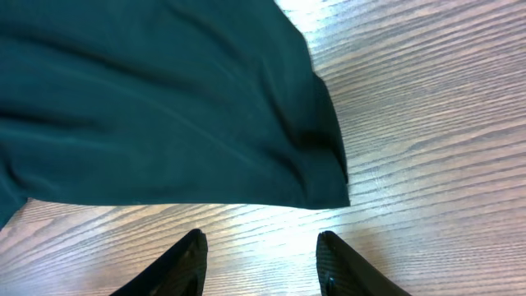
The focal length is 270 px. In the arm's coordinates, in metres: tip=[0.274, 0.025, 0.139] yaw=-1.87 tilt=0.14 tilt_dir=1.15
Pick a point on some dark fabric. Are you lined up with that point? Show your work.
Dark fabric: pixel (167, 105)
Where the gripper would land: (286, 119)
Offset right in the image: about -0.106 m
Offset up in the image: about 0.009 m
Image right, in the arm's axes = (cos(yaw), sin(yaw)) = (cos(-1.87), sin(-1.87)) = (-0.295, -0.956)
Image up, in the arm's axes = (-sin(yaw), cos(yaw)) = (0.956, -0.295)
Move = offset right * image right + offset up * image up = -0.106 * (-0.295, -0.956) + 0.009 * (0.956, -0.295) = (0.040, 0.099) m
Goal = tip + move = (0.274, 0.025) + (0.040, 0.099) = (0.314, 0.124) m
Distance to move = sqrt(0.040^2 + 0.099^2) = 0.107 m
Lined up (within 0.02 m)? 0.107 >= 0.02, so no
